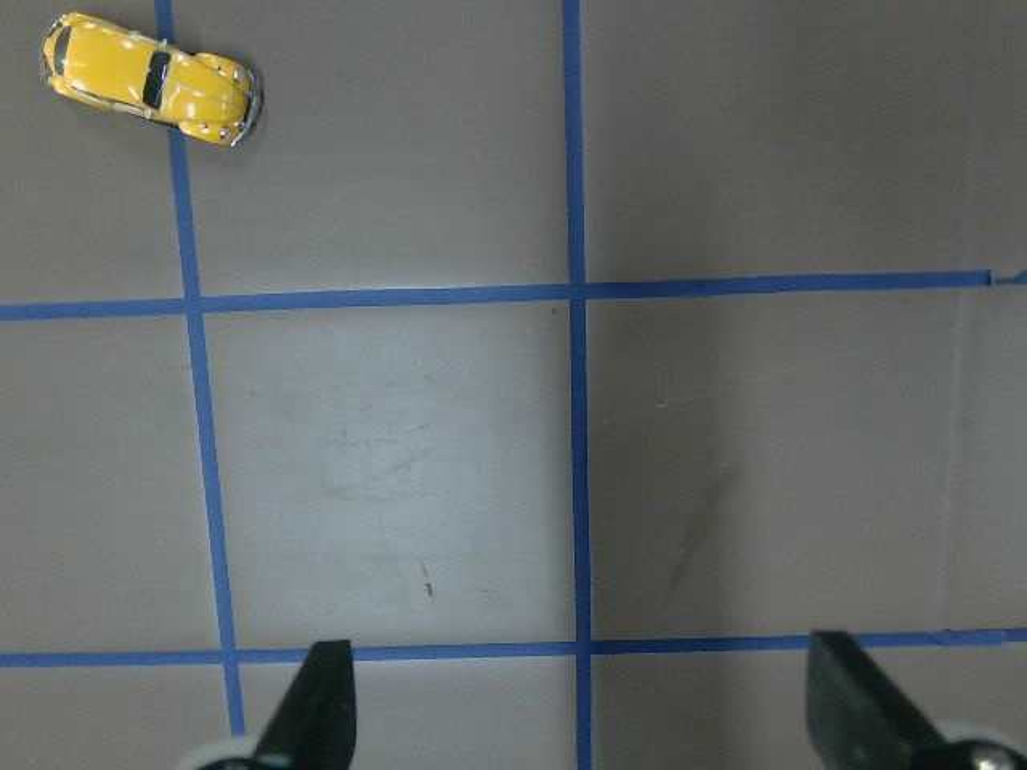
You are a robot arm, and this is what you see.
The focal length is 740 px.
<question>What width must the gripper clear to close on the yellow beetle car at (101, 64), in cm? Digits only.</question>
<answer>4.4</answer>
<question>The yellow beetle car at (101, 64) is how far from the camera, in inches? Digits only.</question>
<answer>16.3</answer>
